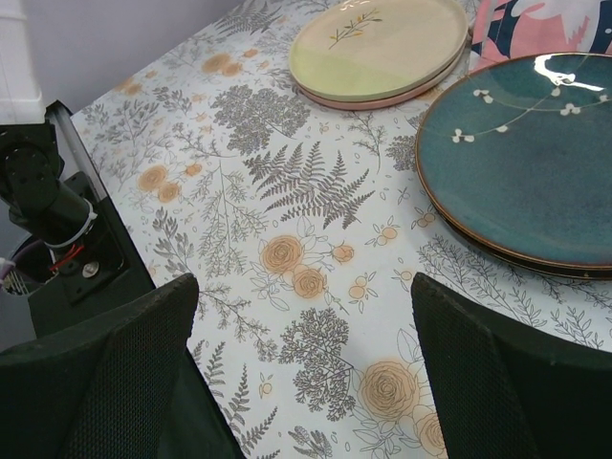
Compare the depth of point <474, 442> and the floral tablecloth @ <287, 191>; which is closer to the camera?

Point <474, 442>.

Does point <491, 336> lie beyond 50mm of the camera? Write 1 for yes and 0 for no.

1

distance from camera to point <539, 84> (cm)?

33.1cm.

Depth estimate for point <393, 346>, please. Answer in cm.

27.6cm.

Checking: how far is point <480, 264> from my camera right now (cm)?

29.1cm.

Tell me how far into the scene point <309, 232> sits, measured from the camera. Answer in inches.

13.8in.

